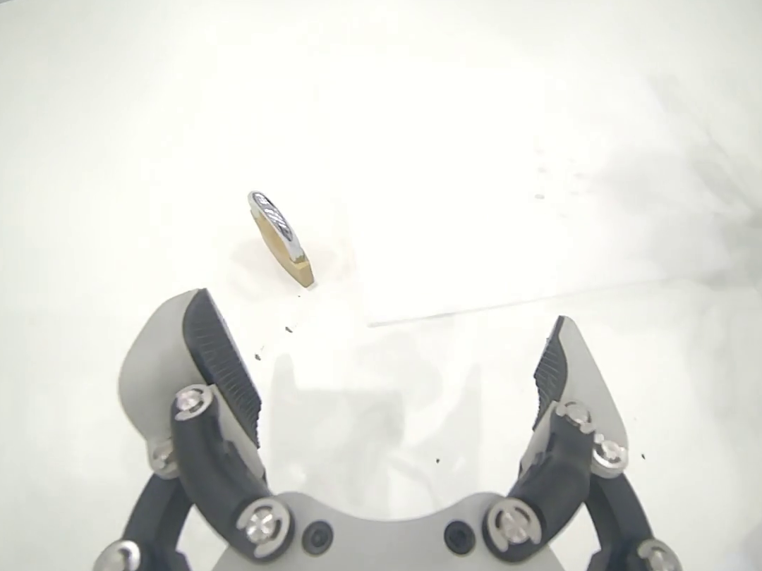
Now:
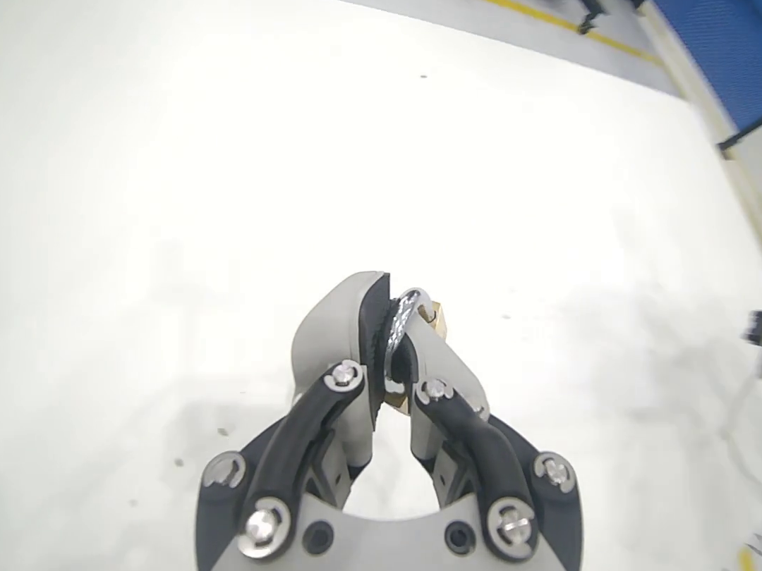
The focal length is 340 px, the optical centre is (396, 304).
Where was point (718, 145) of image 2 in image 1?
out of view
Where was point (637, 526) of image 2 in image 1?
[726, 394]
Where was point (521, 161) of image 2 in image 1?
[531, 44]
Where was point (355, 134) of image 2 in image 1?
[356, 59]
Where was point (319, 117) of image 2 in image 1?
[319, 52]
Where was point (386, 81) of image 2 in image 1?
[376, 3]
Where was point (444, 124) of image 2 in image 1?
[442, 27]
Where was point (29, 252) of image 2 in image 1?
[109, 216]
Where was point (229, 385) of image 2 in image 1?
[286, 294]
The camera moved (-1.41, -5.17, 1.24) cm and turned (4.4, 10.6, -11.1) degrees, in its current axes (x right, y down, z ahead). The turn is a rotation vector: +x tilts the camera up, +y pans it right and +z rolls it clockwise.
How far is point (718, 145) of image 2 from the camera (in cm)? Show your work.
Match in image 1: out of view, so can't triangulate
Depth by eye ~ 227.1 cm
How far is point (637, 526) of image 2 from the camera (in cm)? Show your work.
Match in image 1: (726, 394)
Lens distortion: too large to triangulate
Depth by eye ~ 26.4 cm
